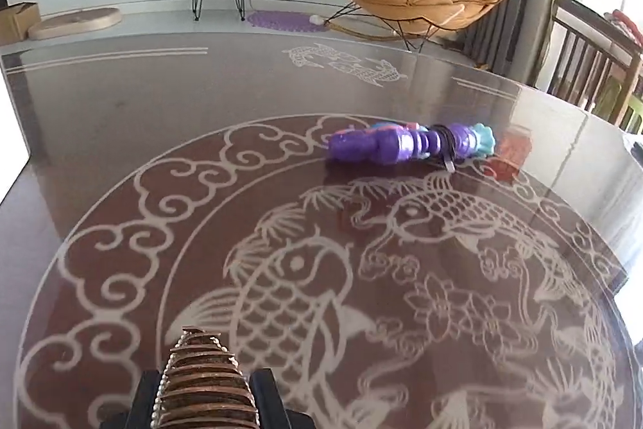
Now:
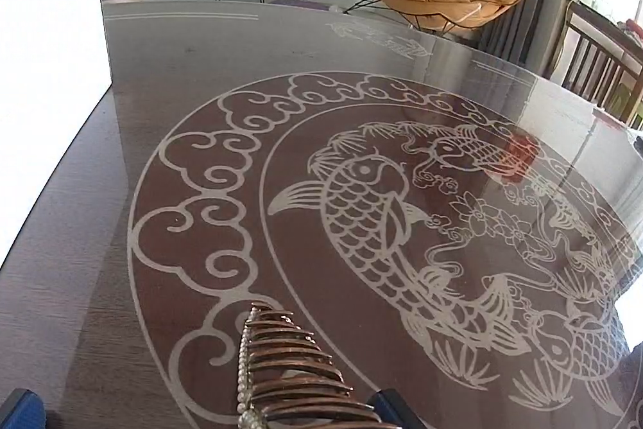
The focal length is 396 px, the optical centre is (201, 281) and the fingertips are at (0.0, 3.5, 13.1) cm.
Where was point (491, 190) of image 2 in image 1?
[463, 264]
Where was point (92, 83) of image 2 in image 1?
[2, 162]
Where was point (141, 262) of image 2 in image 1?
[24, 407]
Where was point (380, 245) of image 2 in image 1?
[300, 376]
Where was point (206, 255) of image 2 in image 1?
[89, 402]
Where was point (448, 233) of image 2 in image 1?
[395, 344]
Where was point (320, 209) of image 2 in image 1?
[230, 330]
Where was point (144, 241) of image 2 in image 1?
[29, 380]
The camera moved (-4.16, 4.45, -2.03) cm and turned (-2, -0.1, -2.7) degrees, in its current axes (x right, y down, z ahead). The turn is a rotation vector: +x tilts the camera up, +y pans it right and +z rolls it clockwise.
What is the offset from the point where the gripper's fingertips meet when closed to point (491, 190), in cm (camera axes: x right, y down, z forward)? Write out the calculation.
Match in image 1: (463, 264)
Lens distortion: too large to triangulate
Depth by eye ≈ 17.6 cm
Right of the camera ≈ 16.4 cm
Down from the camera ≈ -5.2 cm
Offset = (right, down, depth) - fingertips = (16.4, -5.2, 17.6) - (0.0, 3.5, 13.1) = (16.4, -8.7, 4.5) cm
Would closing now pinch that exact spot? no
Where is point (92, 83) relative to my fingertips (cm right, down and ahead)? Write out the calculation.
Match in image 1: (2, 162)
Lens distortion: too large to triangulate
Depth by eye ≈ 21.0 cm
Right of the camera ≈ -6.6 cm
Down from the camera ≈ -11.9 cm
Offset = (right, down, depth) - fingertips = (-6.6, -11.9, 21.0) - (0.0, 3.5, 13.1) = (-6.6, -15.4, 7.9) cm
Would closing now pinch that exact spot? no
